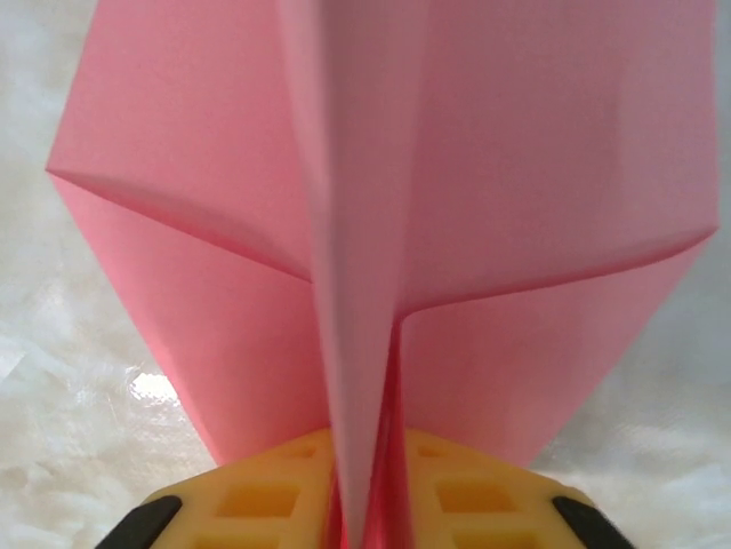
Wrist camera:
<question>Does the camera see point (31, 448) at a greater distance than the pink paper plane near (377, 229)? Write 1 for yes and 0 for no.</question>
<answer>1</answer>
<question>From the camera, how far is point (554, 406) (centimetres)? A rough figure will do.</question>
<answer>9 centimetres.</answer>
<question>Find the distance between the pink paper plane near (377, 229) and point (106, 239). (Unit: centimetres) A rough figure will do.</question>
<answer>5 centimetres.</answer>
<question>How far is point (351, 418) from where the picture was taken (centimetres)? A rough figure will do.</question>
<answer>9 centimetres.</answer>
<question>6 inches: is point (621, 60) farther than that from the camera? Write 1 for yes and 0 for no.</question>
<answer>0</answer>
